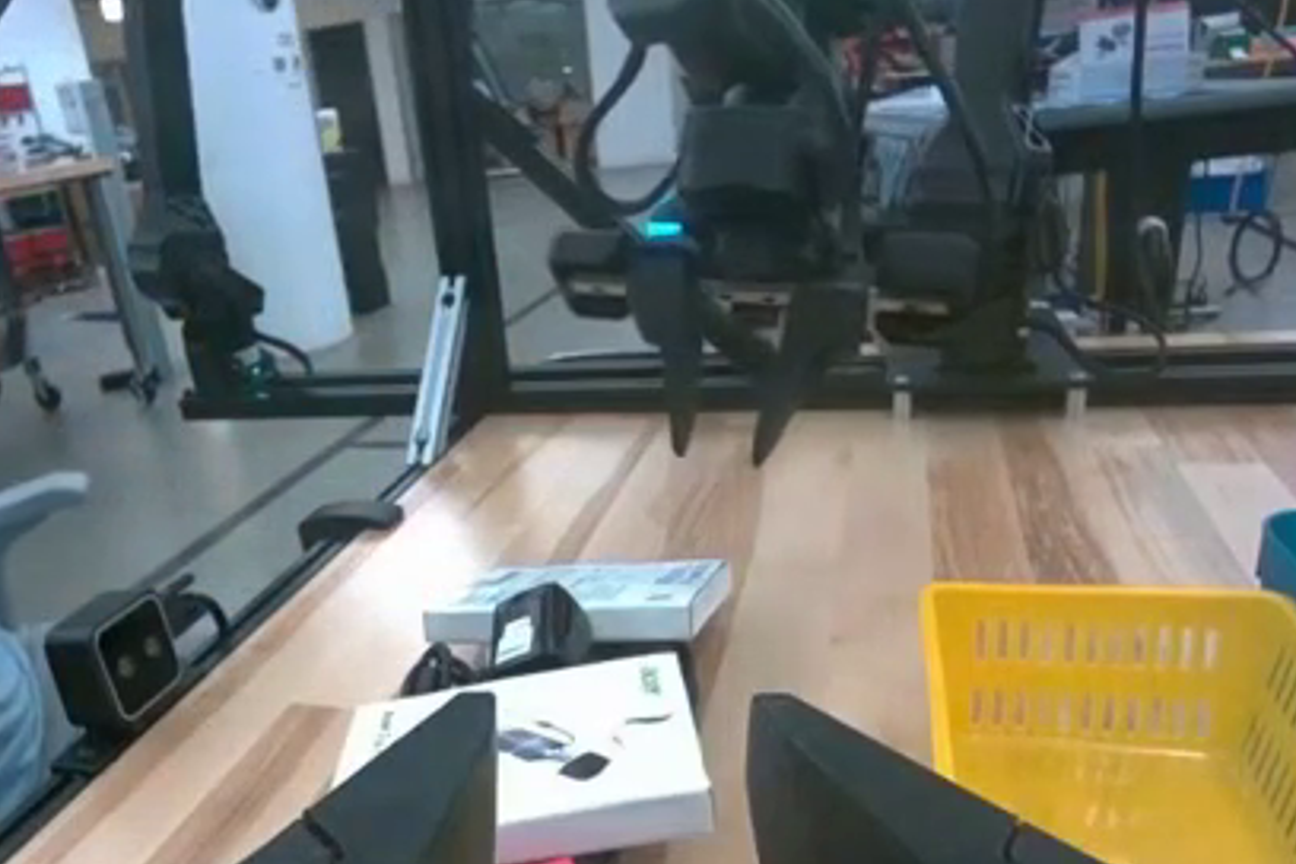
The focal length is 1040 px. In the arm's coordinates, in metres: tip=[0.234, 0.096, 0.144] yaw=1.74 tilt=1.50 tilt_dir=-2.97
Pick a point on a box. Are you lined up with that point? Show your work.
Box: pixel (598, 738)
Where the gripper would land, going straight down: below the picture
Offset right in the picture ≈ 0.002 m
Offset up in the picture ≈ 0.181 m
Picture right, in the arm's axes = (cos(yaw), sin(yaw)) = (cos(1.74), sin(1.74)) = (-0.168, 0.986)
Picture up, in the arm's axes = (-sin(yaw), cos(yaw)) = (-0.986, -0.168)
Move = offset right × picture right + offset up × picture up = 0.002 × (-0.168, 0.986) + 0.181 × (-0.986, -0.168) = (-0.179, -0.028) m
Goal = tip + move = (0.234, 0.096) + (-0.179, -0.028) = (0.055, 0.068) m
Distance to move = √((-0.179)² + (-0.028)²) = 0.181 m
Lined up (within 0.02 m)? 0.181 ≥ 0.02, so no
